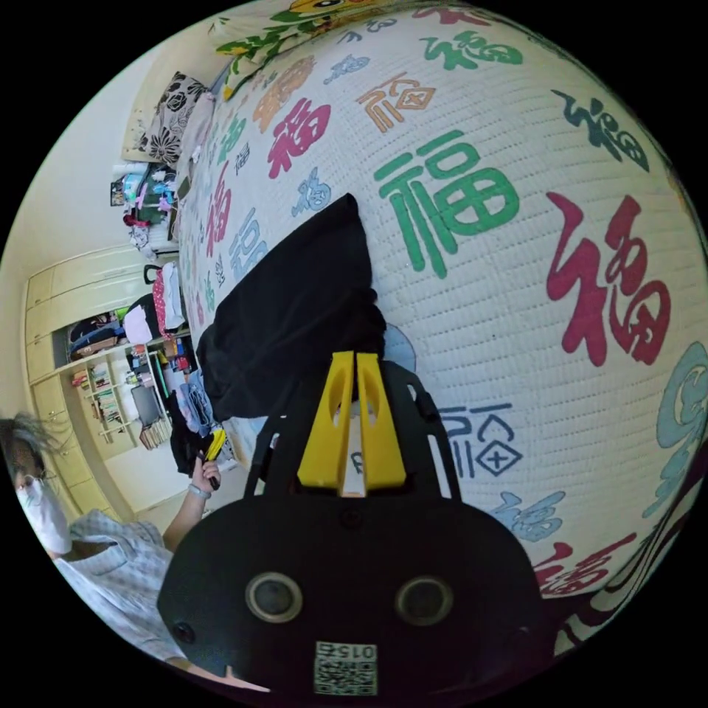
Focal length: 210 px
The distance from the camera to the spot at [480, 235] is 4.1 inches.
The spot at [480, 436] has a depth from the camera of 5.3 inches.
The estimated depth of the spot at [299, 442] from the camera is 2.8 inches.
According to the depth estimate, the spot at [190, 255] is 25.8 inches from the camera.
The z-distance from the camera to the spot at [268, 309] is 9.7 inches.
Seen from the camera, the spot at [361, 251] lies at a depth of 6.2 inches.
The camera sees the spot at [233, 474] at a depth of 97.4 inches.
